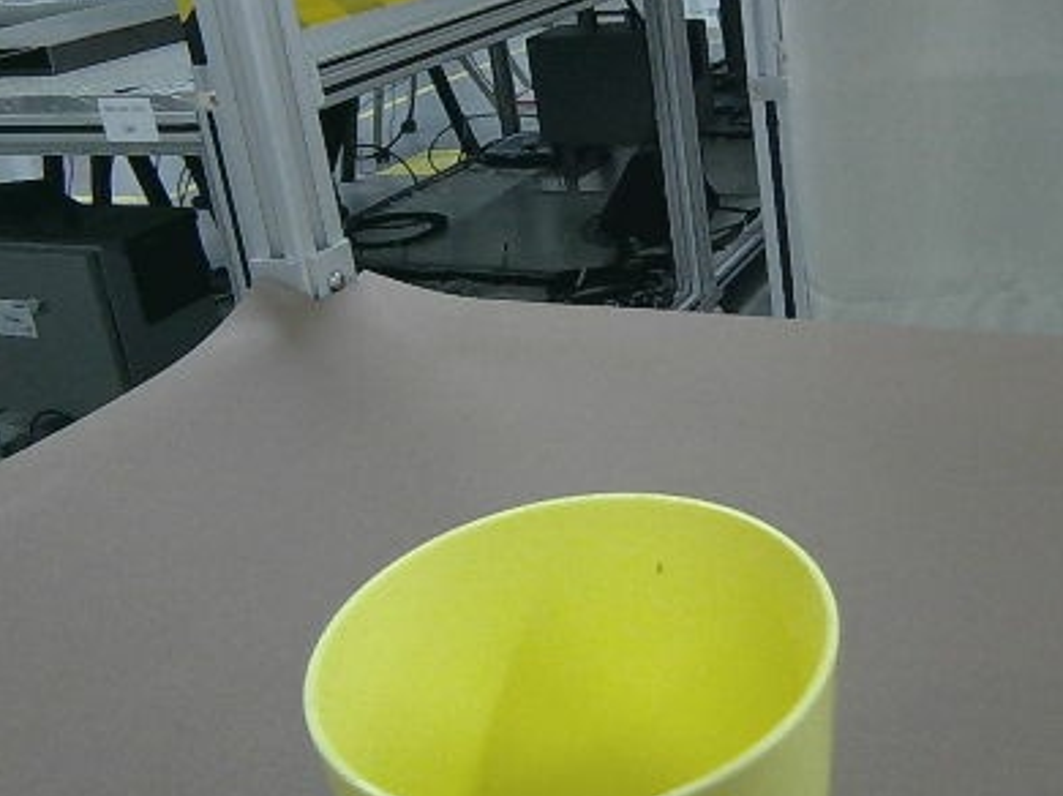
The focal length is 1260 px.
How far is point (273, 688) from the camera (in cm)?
34.1
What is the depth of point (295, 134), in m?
0.567
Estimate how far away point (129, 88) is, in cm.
143.2
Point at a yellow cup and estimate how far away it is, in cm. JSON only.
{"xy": [576, 691], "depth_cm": 21.0}
